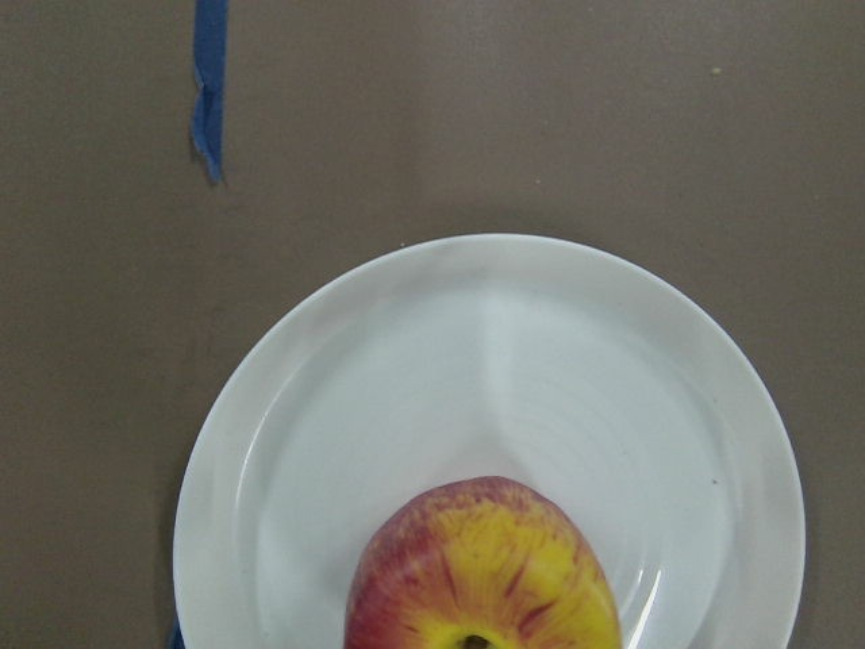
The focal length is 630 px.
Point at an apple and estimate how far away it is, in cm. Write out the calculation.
Location: (479, 567)
Edges: (360, 562), (598, 562)
Apparent size = 598 - 360 = 238 px
True size ~ 5.7 cm
Distance = focal length * true size / apparent size = 630 * 5.7 / 238 = 15.1 cm
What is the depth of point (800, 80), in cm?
20.3
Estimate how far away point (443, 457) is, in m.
0.193
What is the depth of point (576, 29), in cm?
19.8
